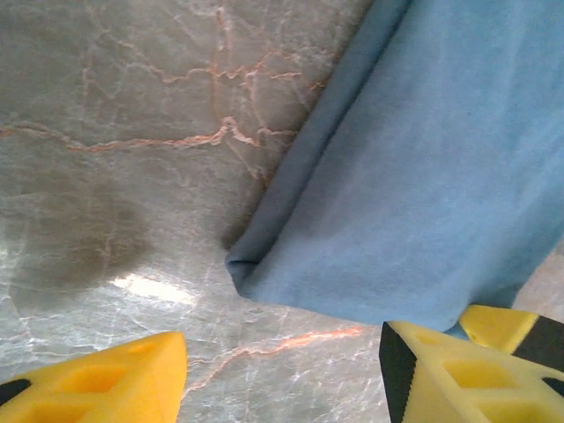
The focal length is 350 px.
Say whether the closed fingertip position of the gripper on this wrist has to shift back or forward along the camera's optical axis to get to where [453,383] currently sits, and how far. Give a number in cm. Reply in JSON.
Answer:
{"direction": "back", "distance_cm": 3.2}

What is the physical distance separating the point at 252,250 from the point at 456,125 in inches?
4.00

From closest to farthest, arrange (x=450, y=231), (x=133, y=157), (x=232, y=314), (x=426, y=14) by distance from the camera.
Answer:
(x=133, y=157) → (x=426, y=14) → (x=232, y=314) → (x=450, y=231)

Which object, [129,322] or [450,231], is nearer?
[129,322]

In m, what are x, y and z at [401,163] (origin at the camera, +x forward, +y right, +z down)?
(0.138, 0.049, -0.020)

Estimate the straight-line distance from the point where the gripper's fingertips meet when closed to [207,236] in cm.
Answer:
4.2

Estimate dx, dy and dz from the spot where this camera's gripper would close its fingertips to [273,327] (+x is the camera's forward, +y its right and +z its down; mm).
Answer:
(56, -3, 15)

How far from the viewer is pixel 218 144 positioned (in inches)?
4.06

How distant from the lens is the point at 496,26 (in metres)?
0.134

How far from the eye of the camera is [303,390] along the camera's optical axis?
18.3 centimetres

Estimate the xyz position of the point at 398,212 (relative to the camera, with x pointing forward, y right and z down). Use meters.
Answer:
(0.150, 0.052, 0.000)

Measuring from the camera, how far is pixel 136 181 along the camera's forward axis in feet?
0.314

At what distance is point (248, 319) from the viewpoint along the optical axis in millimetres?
140

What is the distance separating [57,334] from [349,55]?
0.125 m

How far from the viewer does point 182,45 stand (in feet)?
0.287

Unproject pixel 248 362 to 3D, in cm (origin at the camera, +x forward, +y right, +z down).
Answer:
(15.1, -1.3, 6.6)

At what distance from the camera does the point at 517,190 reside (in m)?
0.195

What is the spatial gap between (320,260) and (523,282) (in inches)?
7.64

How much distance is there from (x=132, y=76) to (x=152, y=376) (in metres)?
0.070

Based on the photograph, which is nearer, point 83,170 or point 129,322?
point 83,170

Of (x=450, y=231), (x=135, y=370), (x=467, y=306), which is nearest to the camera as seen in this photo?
(x=135, y=370)

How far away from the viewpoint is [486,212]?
18.7cm

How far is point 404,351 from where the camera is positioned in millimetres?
76

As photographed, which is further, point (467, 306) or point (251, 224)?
point (467, 306)

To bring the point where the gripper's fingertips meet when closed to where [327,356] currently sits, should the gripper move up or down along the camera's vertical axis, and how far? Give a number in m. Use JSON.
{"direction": "down", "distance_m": 0.040}

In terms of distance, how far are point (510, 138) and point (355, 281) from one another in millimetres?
107

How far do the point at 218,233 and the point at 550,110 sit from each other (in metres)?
0.183
